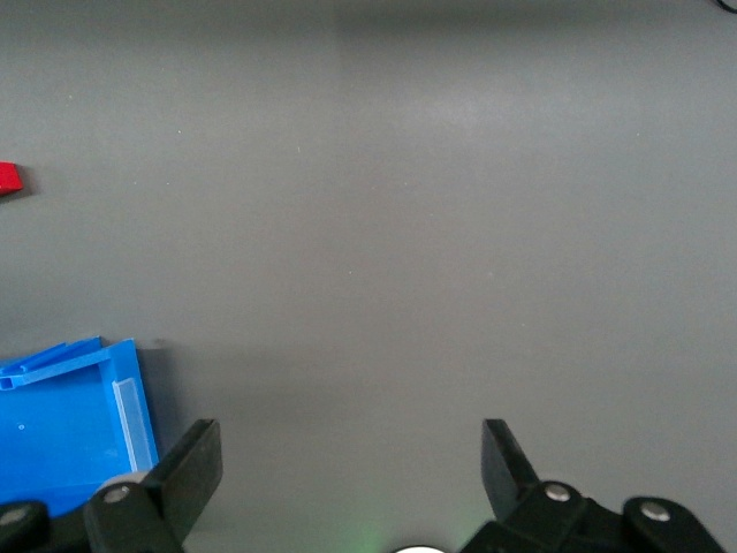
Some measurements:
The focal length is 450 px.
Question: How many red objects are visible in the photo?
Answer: There is one red object visible.

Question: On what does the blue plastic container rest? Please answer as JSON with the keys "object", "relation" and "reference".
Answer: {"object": "blue plastic container", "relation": "on", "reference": "grey surface"}

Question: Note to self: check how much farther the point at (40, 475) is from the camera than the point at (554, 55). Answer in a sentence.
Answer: I'd say 0.086 m.

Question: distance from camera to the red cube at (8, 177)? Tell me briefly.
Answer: Around 0.574 m.

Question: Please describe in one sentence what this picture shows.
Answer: The picture shows a largely empty grey surface with a blue plastic container at the lower left, a small red object at the left edge, and black gripper fingers along the bottom.

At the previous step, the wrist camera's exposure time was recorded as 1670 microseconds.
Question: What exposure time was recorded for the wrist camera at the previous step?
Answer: 1670 microseconds

